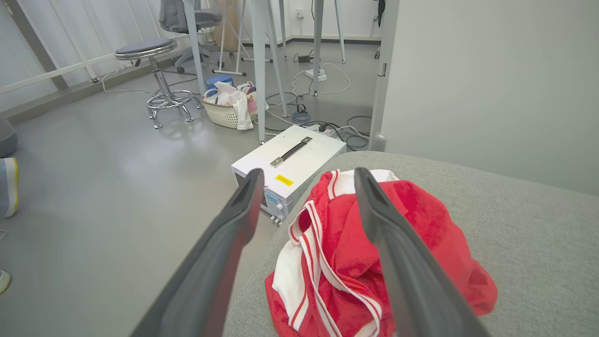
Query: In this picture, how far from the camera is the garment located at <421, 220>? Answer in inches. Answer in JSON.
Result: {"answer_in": 9}
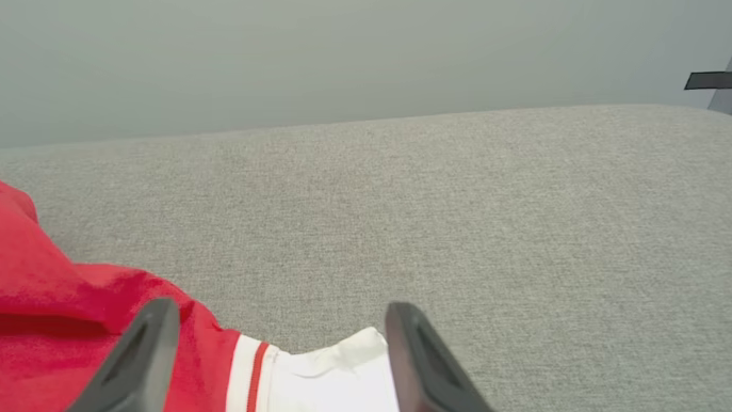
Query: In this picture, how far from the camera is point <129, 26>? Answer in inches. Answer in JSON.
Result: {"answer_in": 22}
